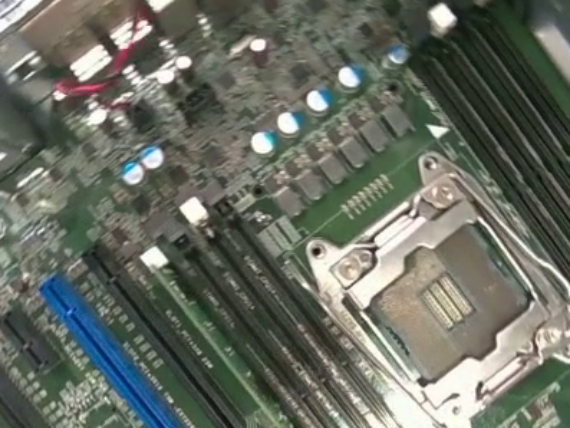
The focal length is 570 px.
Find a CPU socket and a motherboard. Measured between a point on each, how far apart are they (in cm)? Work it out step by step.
CPU socket: at (441, 292), depth ≈ 22.2 cm
Motherboard: at (346, 220), depth ≈ 22.1 cm
Difference across the image ≈ 4.7 cm
Depth difference = 22.2 - 22.1 = 0.1 cm
Total distance = sqrt(difference across the image^2 + depth difference^2) = sqrt(4.7^2 + 0.1^2) = 4.7 cm
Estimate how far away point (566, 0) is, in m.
0.200
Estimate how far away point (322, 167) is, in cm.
21.3
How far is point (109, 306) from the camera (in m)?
0.219
